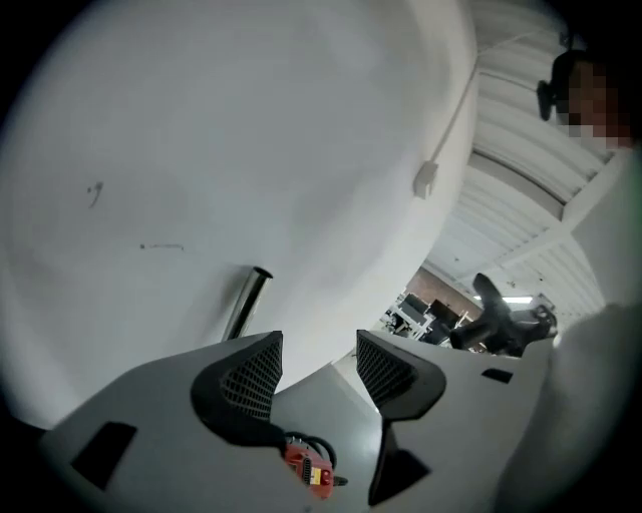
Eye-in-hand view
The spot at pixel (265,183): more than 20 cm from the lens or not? no
